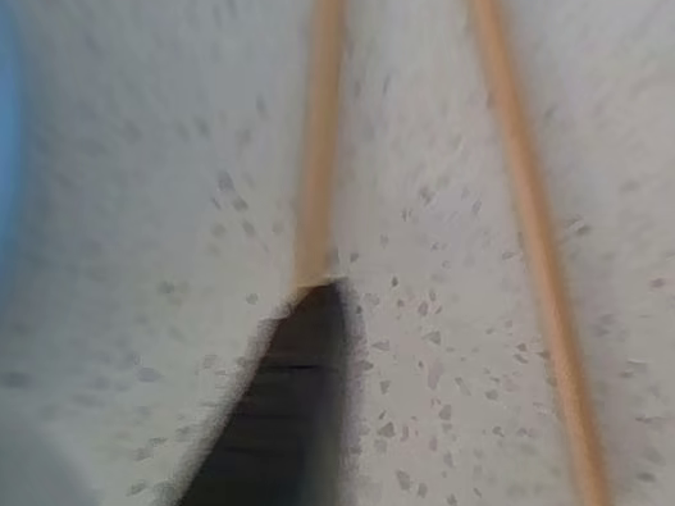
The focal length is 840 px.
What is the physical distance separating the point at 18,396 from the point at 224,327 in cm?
4.5

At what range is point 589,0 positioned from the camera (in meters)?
0.23

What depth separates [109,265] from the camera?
205 millimetres

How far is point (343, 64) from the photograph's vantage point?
0.727 ft

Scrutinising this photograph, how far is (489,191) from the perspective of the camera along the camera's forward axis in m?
0.21

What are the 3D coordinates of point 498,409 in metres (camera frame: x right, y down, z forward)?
(0.038, 0.037, 0.192)

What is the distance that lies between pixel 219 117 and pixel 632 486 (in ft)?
0.44

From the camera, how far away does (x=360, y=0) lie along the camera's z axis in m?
0.23

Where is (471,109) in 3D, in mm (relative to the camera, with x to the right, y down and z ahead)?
(35, -37, 217)

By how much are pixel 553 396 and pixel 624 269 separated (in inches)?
1.51

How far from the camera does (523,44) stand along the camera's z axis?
223 millimetres

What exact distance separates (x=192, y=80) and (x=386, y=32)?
5.0cm

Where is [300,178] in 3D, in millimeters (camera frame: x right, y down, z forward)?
(-8, -18, 211)

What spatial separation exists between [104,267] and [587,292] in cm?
11.4

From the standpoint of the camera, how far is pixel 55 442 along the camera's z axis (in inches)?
7.55

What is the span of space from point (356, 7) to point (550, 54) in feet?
0.17

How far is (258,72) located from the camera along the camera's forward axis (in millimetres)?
221

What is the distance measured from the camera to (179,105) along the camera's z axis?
0.22m
